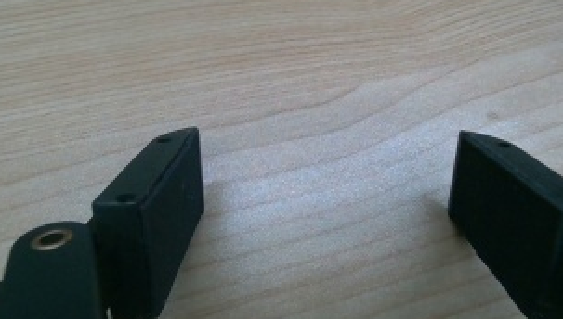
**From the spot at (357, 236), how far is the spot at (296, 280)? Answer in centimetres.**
2.0 cm.

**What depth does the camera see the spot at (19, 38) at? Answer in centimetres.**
13.5 cm.

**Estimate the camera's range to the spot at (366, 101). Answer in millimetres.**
124 mm.

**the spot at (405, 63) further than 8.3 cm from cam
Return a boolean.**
True

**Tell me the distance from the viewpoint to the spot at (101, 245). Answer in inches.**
2.7 in.

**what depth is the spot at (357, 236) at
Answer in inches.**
4.2 in.

